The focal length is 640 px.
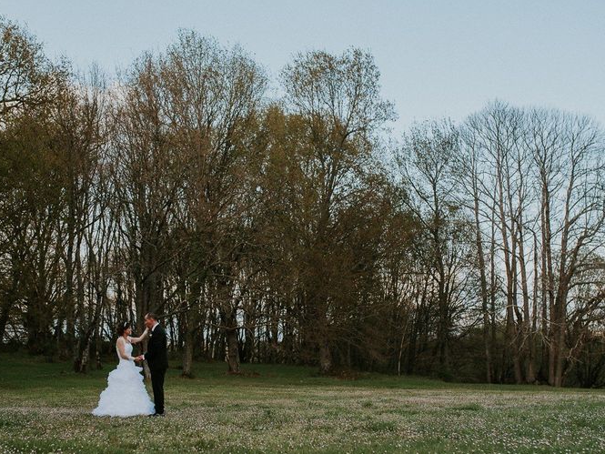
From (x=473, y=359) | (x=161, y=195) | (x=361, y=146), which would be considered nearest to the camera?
(x=161, y=195)

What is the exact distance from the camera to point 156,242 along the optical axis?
4099 cm

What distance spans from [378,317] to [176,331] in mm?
29451

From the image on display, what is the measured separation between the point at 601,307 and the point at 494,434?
42.2m

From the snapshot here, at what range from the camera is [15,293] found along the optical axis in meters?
35.1

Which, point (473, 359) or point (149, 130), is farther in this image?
point (473, 359)

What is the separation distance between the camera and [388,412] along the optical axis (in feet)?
57.6

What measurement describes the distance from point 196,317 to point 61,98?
18204 millimetres

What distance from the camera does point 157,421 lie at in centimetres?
1422

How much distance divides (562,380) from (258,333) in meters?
29.8

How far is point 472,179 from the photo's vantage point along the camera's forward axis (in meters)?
57.9

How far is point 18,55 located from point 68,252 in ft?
49.9

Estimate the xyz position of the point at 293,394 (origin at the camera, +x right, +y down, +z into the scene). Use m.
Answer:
(-0.45, 8.15, 31.05)

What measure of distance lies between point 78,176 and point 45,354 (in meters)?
17.3

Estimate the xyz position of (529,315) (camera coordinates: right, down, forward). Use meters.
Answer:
(18.69, 7.28, 53.93)

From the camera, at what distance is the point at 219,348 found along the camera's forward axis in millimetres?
76961

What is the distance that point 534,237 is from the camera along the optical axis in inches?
2131

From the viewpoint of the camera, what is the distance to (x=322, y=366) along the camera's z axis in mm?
52989

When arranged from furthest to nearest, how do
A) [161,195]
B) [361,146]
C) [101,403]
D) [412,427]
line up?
[361,146], [161,195], [101,403], [412,427]

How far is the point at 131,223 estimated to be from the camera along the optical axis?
4555 centimetres

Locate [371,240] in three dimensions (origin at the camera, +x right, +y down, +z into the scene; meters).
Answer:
(5.62, 1.12, 52.78)

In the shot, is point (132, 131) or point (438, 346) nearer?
point (132, 131)

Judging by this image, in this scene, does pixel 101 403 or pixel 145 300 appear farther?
pixel 145 300
